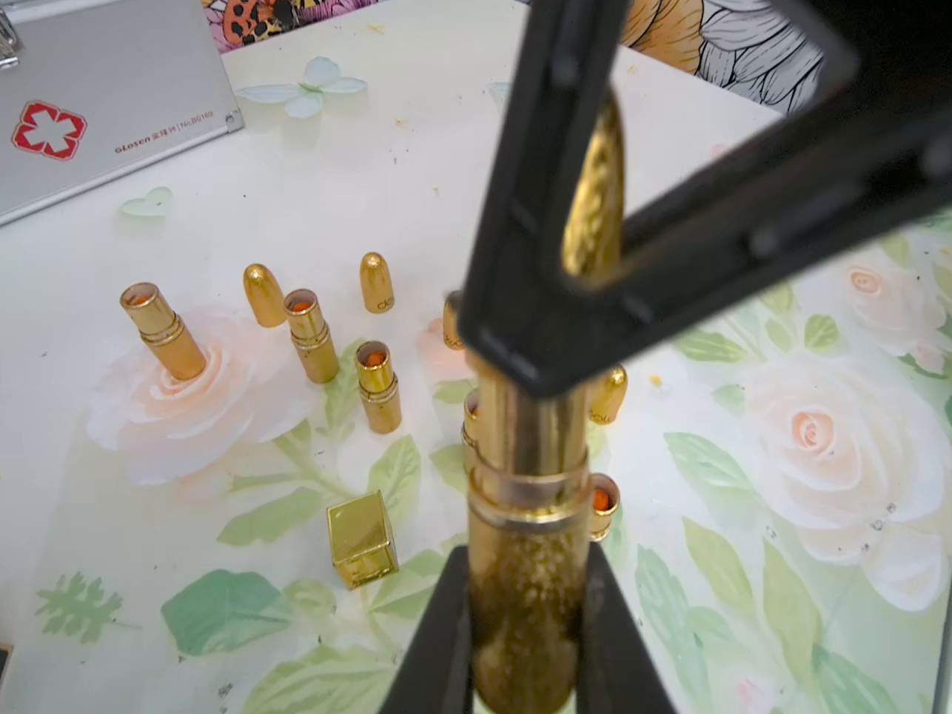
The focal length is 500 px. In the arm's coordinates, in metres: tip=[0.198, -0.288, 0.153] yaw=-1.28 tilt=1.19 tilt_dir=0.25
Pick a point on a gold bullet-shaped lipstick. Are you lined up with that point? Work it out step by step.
Gold bullet-shaped lipstick: pixel (157, 321)
Spot straight below the gripper: (530, 574)
Gap right in the picture ≈ -0.184 m
Gap up in the picture ≈ 0.136 m
Picture right, in the arm's axes = (cos(yaw), sin(yaw)) = (cos(-1.28), sin(-1.28)) = (0.287, -0.958)
Picture up, in the arm's axes = (-sin(yaw), cos(yaw)) = (0.958, 0.287)
Move = gap right × picture right + gap up × picture up = -0.184 × (0.287, -0.958) + 0.136 × (0.958, 0.287) = (0.077, 0.215) m
Goal = tip + move = (0.198, -0.288) + (0.077, 0.215) = (0.275, -0.073) m
Distance to move = √(0.077² + 0.215²) = 0.228 m
Lined up (within 0.02 m)? 0.228 ≥ 0.02, so no
